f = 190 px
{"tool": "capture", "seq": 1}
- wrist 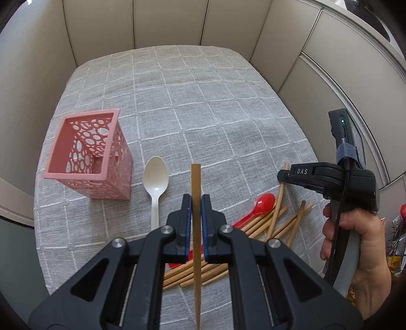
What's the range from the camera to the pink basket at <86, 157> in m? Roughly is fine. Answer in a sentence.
By my estimate, the pink basket at <86, 157> is 0.18 m from the camera.

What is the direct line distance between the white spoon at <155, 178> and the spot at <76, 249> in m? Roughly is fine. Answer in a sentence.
Going straight from the white spoon at <155, 178> to the spot at <76, 249> covers 0.16 m.

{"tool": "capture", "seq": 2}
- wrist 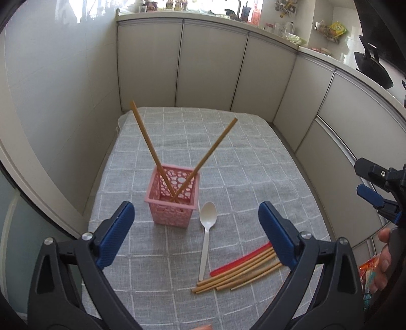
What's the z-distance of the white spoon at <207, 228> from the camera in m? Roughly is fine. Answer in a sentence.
Measured from the camera, the white spoon at <207, 228> is 0.28 m away.

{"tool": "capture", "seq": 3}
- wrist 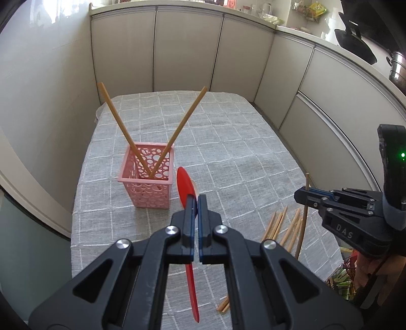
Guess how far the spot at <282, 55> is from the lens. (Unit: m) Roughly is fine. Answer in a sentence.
The distance between the lens and the spot at <282, 55> is 0.73 m.

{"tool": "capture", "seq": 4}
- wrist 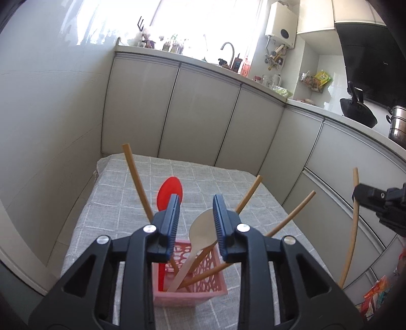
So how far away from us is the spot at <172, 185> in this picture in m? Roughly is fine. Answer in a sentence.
The spot at <172, 185> is at a depth of 0.15 m.

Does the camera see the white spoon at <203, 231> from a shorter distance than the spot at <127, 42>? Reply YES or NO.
YES

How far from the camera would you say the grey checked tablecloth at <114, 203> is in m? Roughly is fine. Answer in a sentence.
The grey checked tablecloth at <114, 203> appears at a camera distance of 0.31 m.

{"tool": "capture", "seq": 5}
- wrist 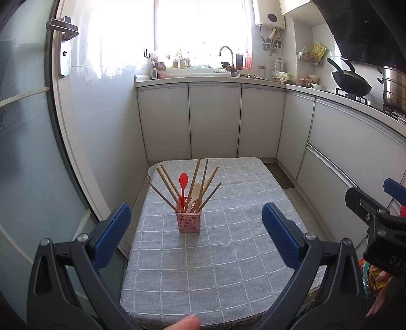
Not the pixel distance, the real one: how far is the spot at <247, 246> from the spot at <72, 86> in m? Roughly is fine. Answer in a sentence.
A straight line from the spot at <247, 246> to the spot at <72, 86> would be 0.80 m long.

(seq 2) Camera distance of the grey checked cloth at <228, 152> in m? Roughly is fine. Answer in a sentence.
The grey checked cloth at <228, 152> has a depth from the camera of 0.46 m.

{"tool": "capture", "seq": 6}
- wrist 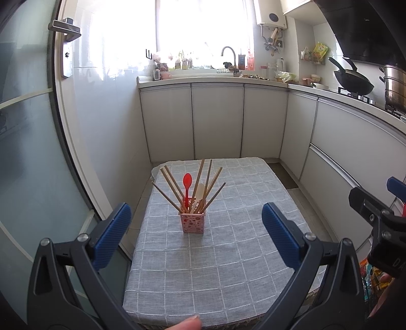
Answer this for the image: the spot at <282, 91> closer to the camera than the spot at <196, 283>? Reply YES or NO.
NO

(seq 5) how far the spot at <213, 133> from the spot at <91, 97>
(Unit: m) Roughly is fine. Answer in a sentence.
The segment joining the spot at <213, 133> and the spot at <91, 97> has a length of 0.91 m.

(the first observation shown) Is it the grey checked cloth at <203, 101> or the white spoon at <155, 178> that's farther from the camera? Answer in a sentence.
Between the grey checked cloth at <203, 101> and the white spoon at <155, 178>, the one lying at greater depth is the grey checked cloth.

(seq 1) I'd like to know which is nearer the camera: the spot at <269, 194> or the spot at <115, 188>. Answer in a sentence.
Measured from the camera, the closer of the spot at <269, 194> and the spot at <115, 188> is the spot at <115, 188>.

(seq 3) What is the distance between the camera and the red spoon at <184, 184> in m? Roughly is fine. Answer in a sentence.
From where the picture was taken, the red spoon at <184, 184> is about 0.12 m away.

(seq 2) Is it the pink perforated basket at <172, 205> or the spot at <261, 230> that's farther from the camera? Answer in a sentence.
Between the pink perforated basket at <172, 205> and the spot at <261, 230>, the greater distance from the camera belongs to the spot at <261, 230>.

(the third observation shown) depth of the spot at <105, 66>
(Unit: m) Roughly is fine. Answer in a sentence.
The spot at <105, 66> appears at a camera distance of 0.71 m.

